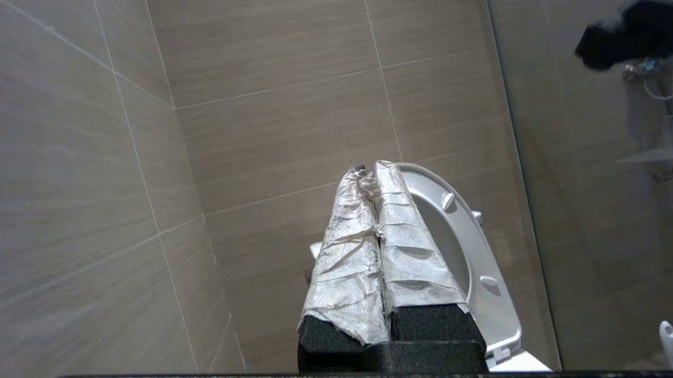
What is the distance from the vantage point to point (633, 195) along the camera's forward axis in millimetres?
1186

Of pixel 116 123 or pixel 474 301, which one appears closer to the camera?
pixel 116 123

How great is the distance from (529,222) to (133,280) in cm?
112.1

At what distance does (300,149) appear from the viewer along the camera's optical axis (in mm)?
1004

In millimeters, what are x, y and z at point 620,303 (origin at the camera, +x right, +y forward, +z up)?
(989, 1188, -380)

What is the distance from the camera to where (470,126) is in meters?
1.096

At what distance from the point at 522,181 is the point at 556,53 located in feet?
1.435

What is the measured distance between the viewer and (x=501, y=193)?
1125 mm

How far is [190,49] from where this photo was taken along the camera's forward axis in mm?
930

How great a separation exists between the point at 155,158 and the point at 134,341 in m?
0.377

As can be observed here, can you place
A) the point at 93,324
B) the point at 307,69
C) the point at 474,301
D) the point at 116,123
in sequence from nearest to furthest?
1. the point at 93,324
2. the point at 116,123
3. the point at 474,301
4. the point at 307,69

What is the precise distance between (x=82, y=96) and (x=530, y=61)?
1202 millimetres

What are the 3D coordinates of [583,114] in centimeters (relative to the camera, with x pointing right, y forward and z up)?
(82.1, 113.3, 26.9)

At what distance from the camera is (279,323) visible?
102.6 cm

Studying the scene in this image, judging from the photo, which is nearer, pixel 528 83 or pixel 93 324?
pixel 93 324

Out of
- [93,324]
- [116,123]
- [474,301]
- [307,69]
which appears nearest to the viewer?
[93,324]

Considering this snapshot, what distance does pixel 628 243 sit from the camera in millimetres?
1182

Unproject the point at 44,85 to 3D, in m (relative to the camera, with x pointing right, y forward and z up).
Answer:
(-0.344, 0.396, 0.129)

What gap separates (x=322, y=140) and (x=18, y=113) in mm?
731

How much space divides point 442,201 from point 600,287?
81.9cm

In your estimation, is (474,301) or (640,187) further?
(640,187)

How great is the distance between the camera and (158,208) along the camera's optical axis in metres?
0.649

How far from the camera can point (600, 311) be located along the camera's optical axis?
118.3 centimetres
